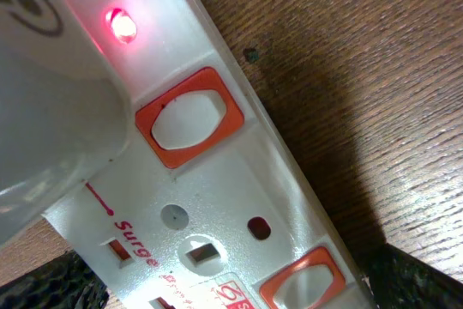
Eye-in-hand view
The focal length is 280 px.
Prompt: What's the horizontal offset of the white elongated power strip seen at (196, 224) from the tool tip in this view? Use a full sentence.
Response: The lateral shift required before the jaws line up with the white elongated power strip seen at (196, 224) is 0.011 m left.

